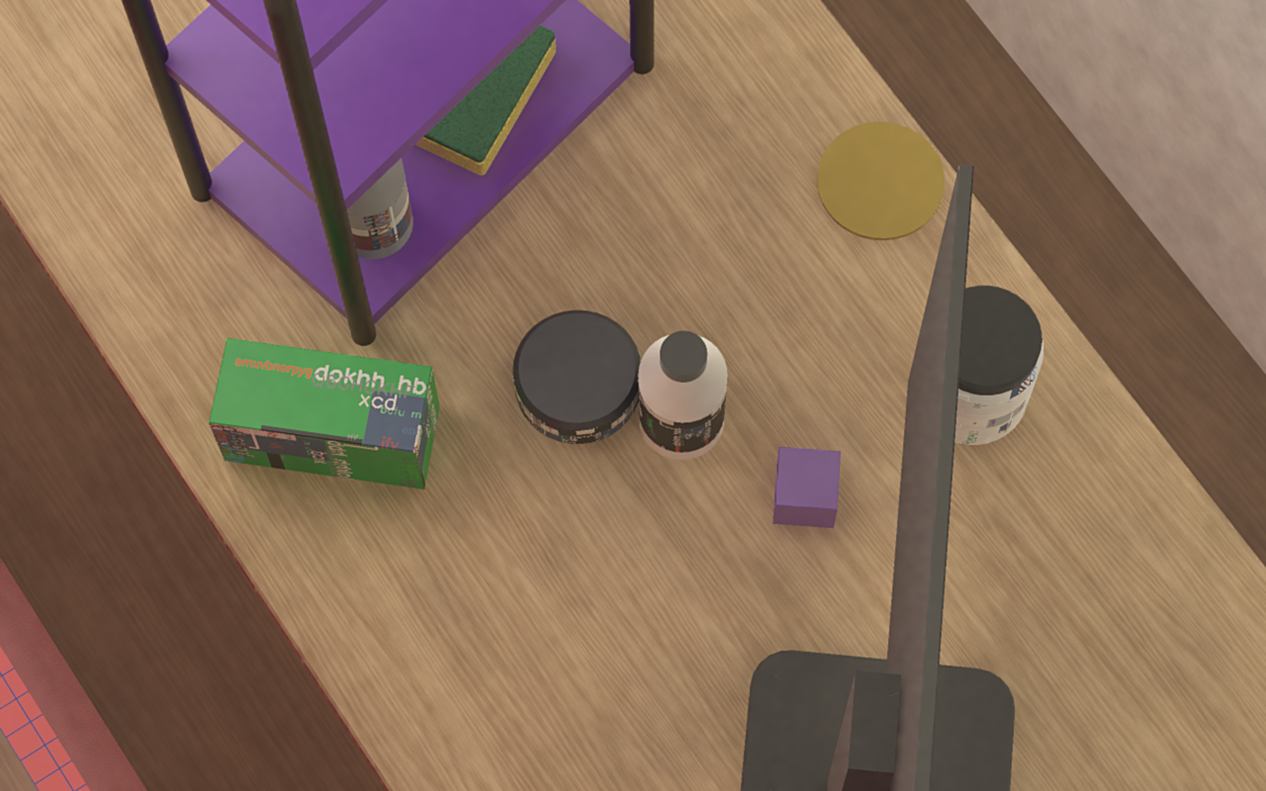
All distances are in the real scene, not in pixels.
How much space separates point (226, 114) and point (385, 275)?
0.690 feet

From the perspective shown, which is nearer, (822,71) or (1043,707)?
(1043,707)

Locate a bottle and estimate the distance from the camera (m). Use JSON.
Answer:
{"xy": [681, 395], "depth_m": 1.863}

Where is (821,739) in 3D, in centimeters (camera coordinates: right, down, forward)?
(12.0, 21.9, 187.8)

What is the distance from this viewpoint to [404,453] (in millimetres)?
1881

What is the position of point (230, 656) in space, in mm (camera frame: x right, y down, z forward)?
(-347, 225, 2546)

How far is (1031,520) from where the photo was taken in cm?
193.8

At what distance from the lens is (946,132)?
2.71 meters

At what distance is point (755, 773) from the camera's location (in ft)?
6.14

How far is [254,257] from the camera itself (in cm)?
200.5

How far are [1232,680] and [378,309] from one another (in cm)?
61.2

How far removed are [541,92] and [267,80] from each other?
0.868 ft

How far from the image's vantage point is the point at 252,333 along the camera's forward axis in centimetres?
198.6

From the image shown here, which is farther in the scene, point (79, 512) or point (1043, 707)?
point (79, 512)

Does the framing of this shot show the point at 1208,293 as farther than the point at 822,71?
Yes

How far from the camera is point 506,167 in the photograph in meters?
2.01

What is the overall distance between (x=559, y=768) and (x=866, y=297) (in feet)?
1.26

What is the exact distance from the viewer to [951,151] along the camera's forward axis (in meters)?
2.71

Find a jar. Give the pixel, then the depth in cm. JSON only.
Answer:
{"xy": [996, 364], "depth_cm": 186.3}
